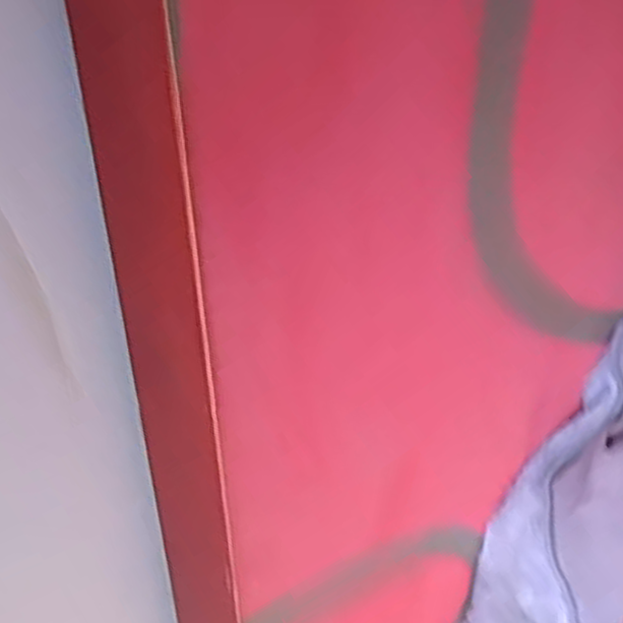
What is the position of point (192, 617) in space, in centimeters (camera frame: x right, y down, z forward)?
(-4.1, 10.7, 26.7)

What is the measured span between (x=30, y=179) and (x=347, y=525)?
28.4 cm

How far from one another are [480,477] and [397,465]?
0.200ft

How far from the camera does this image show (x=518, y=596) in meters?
0.334

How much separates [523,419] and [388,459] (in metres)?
0.087

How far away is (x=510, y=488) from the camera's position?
0.336 m

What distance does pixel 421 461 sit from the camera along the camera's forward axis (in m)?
0.285

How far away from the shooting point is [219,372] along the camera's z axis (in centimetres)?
20.1

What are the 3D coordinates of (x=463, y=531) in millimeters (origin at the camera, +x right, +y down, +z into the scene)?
(64, 92, 330)

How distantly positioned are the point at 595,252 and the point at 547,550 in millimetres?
120

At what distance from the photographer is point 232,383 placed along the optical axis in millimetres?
206

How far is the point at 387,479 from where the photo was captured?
0.273 meters

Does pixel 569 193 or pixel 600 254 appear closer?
pixel 569 193

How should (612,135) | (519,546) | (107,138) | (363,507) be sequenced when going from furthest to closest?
(519,546), (612,135), (363,507), (107,138)

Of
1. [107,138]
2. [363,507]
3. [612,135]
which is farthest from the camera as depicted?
[612,135]

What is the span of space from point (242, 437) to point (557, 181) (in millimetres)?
146

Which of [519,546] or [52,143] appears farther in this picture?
[52,143]

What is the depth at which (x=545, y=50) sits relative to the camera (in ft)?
0.829

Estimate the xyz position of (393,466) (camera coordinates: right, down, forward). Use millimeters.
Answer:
(28, 54, 273)

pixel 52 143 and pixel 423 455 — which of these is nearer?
pixel 423 455

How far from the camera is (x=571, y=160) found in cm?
28.5

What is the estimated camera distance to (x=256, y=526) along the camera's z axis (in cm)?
23.1
